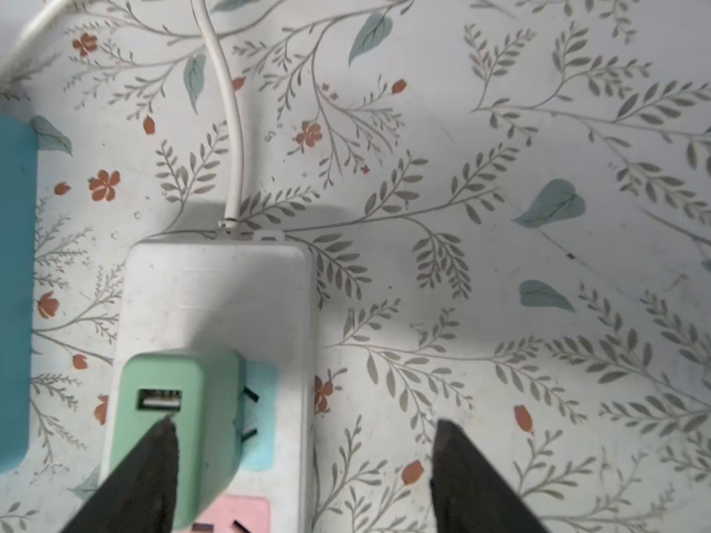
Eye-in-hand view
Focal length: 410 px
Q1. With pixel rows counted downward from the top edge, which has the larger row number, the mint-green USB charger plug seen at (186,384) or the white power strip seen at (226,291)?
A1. The mint-green USB charger plug

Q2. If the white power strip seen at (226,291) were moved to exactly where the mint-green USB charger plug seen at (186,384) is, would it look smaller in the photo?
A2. No

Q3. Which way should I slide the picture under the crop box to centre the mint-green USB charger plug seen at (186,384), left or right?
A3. Right

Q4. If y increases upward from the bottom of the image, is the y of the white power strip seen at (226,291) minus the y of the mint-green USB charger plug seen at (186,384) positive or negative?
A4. Positive

